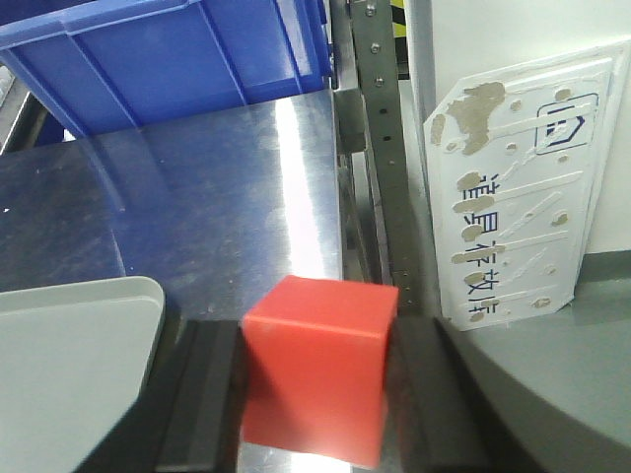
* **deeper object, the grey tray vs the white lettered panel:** the white lettered panel
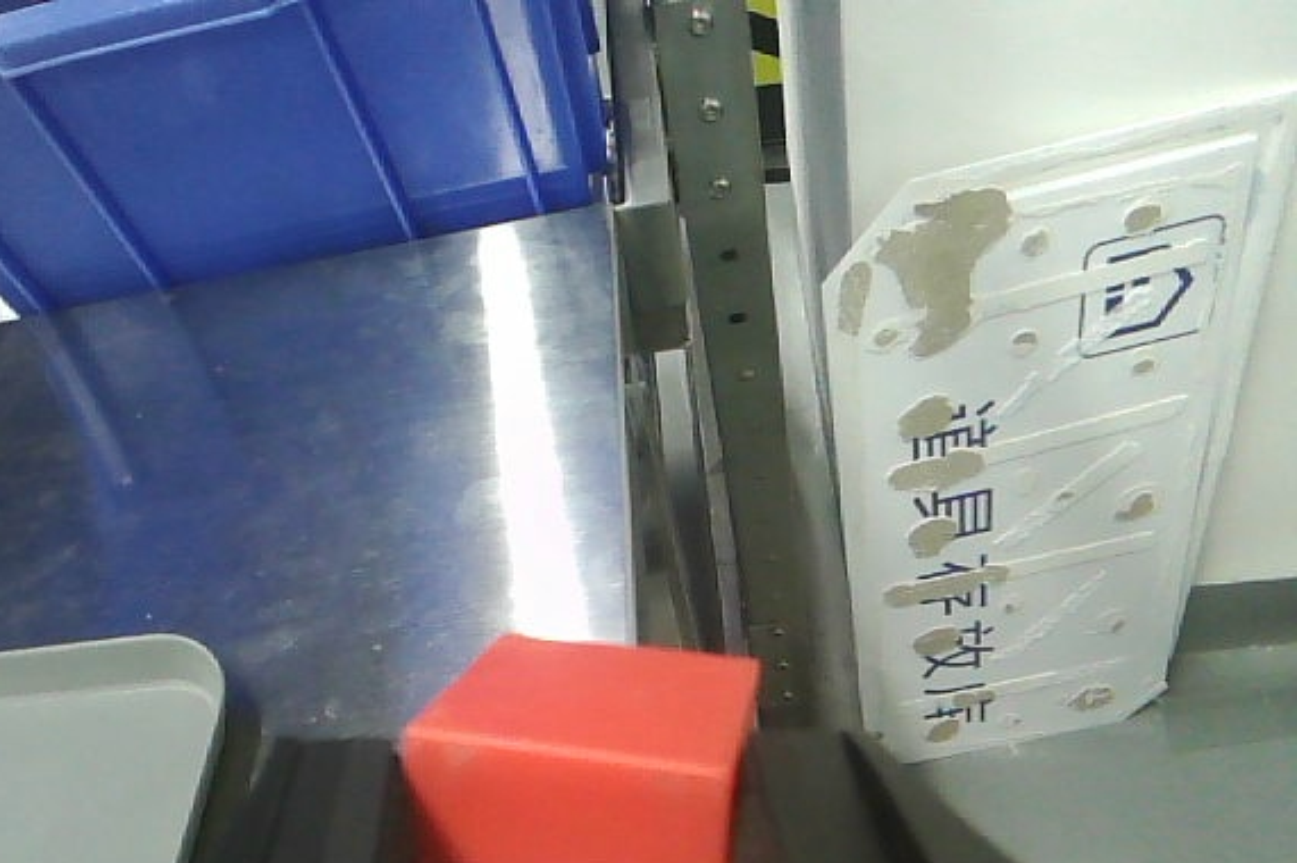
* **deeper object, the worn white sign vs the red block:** the worn white sign
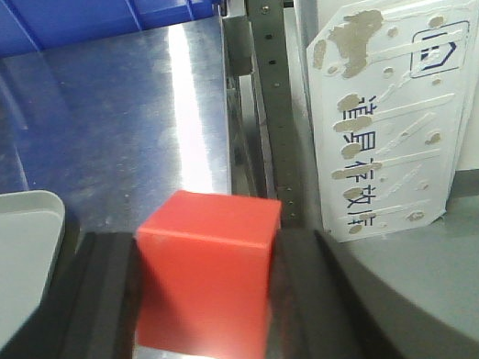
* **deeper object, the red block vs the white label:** the white label
